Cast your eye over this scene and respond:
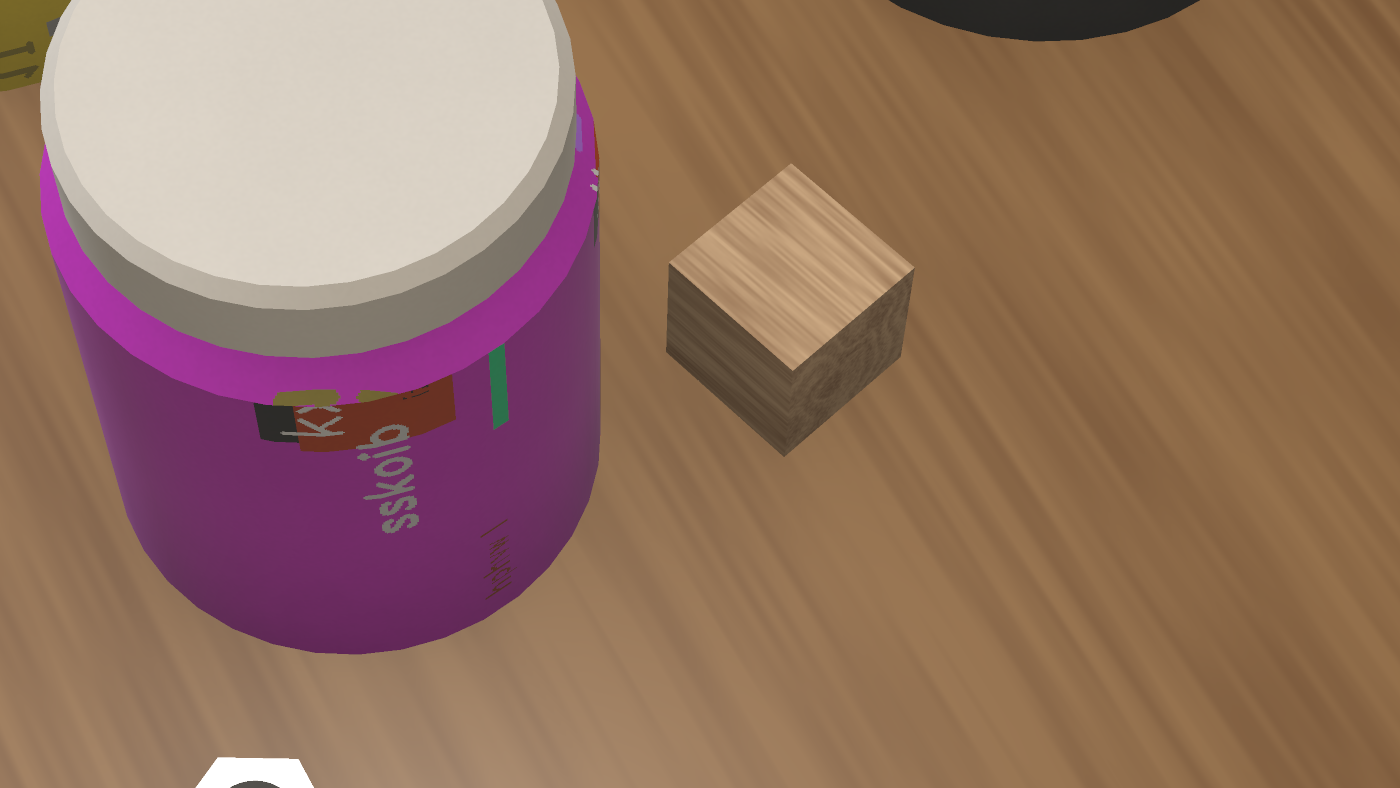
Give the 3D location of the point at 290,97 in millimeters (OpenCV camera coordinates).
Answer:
(-50, -36, 378)

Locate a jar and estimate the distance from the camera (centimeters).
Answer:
(333, 299), 36.5 centimeters

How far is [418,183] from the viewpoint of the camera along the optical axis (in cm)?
37.2

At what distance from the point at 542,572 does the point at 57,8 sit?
118mm

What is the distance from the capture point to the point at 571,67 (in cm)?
38.3

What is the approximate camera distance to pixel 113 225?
368mm

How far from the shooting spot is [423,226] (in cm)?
36.9

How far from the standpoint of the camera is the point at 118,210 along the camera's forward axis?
1.211 feet

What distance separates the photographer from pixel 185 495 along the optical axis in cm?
41.0

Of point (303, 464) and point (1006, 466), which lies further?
point (1006, 466)

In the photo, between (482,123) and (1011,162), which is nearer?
(482,123)

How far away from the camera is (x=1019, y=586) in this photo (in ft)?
1.493

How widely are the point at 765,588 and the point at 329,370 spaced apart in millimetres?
99

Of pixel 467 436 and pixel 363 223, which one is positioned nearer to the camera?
pixel 363 223

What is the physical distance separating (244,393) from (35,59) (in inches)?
4.98

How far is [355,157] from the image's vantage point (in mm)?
374

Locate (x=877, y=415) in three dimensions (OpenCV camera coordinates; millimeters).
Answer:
(27, 3, 469)
